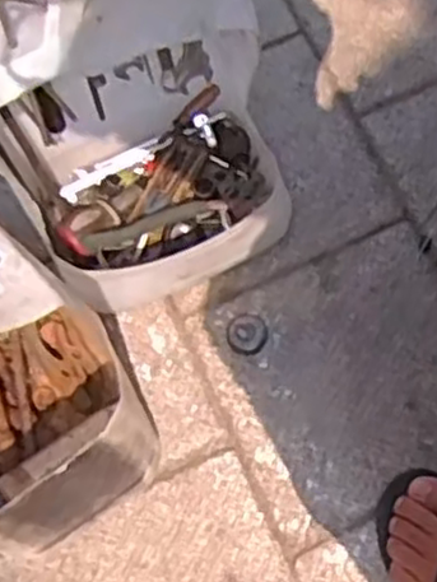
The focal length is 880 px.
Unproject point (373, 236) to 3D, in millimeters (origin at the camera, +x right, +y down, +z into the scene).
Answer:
(152, -53, 858)

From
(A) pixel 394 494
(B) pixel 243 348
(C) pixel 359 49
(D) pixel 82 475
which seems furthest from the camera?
(C) pixel 359 49

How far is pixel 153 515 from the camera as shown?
30.94 inches

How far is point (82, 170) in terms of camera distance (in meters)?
0.887

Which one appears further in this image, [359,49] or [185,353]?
[359,49]

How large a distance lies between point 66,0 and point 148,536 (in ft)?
1.464

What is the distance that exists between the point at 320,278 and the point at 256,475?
20.1 cm

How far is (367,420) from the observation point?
79.5cm

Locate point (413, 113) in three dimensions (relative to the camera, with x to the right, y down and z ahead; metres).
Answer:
(0.198, -0.178, 0.896)

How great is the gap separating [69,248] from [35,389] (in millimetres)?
133

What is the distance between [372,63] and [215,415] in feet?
1.297

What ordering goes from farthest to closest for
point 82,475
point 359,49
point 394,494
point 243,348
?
point 359,49, point 243,348, point 394,494, point 82,475

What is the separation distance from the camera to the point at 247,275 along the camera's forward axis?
0.866m

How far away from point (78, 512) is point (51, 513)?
0.034 m

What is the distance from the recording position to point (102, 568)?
773mm

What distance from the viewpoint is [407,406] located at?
0.797 meters

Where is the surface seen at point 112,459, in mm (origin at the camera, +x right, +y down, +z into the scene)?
(-81, 129, 677)

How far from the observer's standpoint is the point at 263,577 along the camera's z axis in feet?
2.467

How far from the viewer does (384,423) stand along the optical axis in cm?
79.2

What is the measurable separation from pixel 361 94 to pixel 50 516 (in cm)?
51.5

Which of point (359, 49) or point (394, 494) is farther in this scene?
point (359, 49)

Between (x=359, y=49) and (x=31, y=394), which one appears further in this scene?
(x=359, y=49)

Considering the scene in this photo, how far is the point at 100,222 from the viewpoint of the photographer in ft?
2.771
